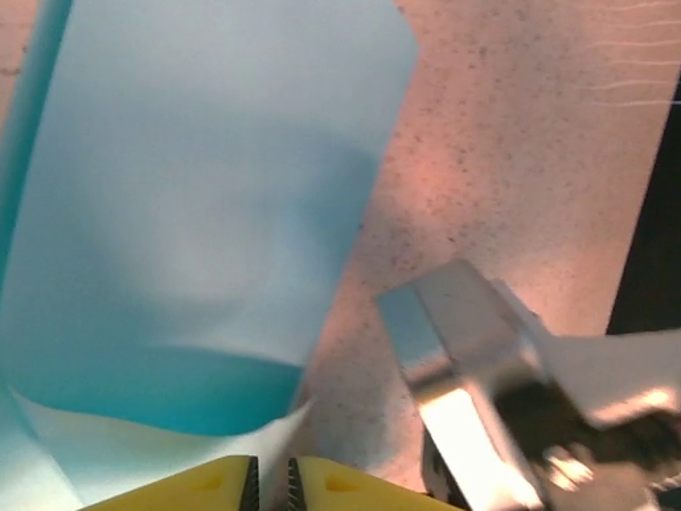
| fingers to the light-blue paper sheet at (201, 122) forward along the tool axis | 4cm |
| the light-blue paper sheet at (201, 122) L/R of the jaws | left |
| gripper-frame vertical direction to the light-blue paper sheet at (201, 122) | up |
